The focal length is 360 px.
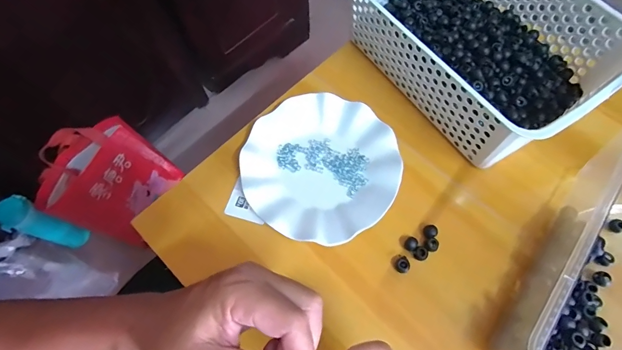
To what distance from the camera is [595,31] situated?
396 mm

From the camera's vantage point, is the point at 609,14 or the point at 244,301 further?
the point at 609,14

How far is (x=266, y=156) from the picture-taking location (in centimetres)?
43.2

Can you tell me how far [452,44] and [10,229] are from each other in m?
0.867

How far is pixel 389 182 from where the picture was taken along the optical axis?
0.408 m

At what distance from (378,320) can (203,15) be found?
759 millimetres

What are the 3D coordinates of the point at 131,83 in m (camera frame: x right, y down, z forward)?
(-0.423, -0.216, 0.850)

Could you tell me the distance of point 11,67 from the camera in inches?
25.98

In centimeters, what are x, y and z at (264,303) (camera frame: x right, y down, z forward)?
(-2.8, 7.9, 22.3)

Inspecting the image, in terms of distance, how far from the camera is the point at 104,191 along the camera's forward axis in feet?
2.475

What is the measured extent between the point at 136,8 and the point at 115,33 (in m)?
0.067

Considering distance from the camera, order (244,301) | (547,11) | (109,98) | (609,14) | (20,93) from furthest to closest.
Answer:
(109,98), (20,93), (547,11), (609,14), (244,301)

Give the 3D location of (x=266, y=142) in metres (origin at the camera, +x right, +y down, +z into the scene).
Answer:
(-0.054, -0.040, 0.438)

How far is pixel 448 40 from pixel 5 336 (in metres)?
0.515

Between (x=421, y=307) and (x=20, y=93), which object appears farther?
(x=20, y=93)

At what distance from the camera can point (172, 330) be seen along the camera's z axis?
0.734ft

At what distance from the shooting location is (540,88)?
414mm

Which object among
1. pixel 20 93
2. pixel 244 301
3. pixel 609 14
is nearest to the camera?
pixel 244 301

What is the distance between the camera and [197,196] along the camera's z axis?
0.431 metres

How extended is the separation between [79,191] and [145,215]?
1.323 feet

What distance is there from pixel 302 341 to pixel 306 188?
8.70 inches

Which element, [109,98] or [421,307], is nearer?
[421,307]

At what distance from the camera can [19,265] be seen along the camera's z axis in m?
0.818
